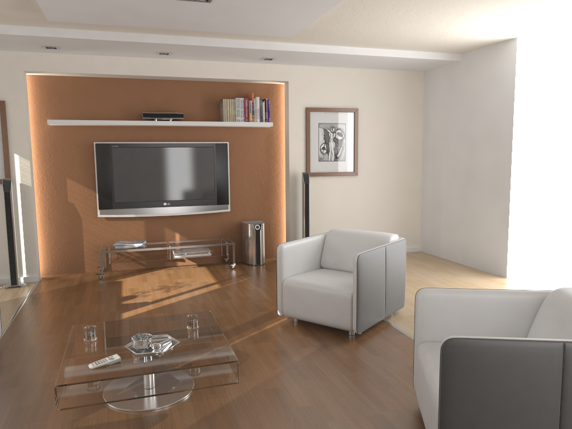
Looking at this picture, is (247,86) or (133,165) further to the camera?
(247,86)

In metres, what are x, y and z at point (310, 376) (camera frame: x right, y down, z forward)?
(0.16, 1.02, 3.12)

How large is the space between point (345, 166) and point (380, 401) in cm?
418

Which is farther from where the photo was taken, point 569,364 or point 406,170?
point 406,170

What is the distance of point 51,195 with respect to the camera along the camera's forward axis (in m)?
5.77

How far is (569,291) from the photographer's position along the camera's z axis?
8.01ft

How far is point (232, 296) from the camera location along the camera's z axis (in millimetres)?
4893

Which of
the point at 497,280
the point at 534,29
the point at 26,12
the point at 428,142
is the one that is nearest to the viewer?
the point at 26,12

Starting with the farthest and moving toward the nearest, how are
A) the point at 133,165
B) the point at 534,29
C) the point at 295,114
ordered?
the point at 295,114 > the point at 133,165 > the point at 534,29

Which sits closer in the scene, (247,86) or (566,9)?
(566,9)

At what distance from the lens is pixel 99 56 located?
5.54m

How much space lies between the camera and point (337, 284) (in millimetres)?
3859

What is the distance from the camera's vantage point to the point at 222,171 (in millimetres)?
6265

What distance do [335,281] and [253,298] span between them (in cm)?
118

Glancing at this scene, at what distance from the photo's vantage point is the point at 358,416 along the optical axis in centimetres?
264

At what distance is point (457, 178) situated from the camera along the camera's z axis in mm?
6251

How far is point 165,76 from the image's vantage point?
578 centimetres

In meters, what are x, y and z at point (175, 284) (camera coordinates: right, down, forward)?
(-1.20, 0.76, 5.38)

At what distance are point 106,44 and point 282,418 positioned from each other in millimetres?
4078

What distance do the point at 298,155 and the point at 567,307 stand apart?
14.4ft

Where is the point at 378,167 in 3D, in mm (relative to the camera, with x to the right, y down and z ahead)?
(1262, -637, 6764)

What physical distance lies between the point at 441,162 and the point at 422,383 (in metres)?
4.59

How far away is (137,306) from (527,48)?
15.7 feet
